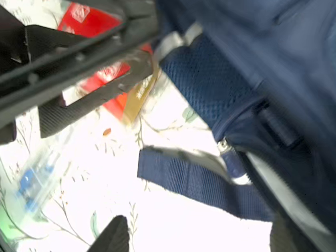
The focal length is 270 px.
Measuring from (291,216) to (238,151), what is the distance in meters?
0.04

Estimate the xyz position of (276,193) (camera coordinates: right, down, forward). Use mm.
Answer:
(63, 35, 156)

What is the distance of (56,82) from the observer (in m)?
0.09

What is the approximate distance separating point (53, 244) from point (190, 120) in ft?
0.58

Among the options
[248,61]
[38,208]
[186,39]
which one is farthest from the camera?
[38,208]

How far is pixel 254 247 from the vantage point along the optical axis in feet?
0.66

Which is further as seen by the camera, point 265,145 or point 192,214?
point 192,214

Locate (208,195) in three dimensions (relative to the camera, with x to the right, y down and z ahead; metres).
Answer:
(0.032, 0.048, 0.214)

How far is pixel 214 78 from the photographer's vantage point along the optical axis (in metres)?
0.18

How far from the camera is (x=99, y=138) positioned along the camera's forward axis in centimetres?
28.7

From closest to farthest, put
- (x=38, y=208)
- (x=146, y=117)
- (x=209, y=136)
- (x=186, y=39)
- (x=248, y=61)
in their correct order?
(x=248, y=61) < (x=186, y=39) < (x=209, y=136) < (x=146, y=117) < (x=38, y=208)

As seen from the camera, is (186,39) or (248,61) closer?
(248,61)

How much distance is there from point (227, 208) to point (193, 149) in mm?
53

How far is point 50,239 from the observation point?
0.991 feet

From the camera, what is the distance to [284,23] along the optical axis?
0.435ft

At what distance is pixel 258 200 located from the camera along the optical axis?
0.643 ft

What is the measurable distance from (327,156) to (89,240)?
8.71 inches

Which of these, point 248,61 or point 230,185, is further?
point 230,185

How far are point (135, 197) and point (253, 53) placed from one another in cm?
16.3

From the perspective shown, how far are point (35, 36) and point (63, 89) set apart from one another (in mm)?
96

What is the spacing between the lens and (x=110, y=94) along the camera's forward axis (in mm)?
184

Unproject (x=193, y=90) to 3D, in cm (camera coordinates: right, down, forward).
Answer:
(1.9, -2.4, 18.6)

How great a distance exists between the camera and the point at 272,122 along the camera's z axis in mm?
156
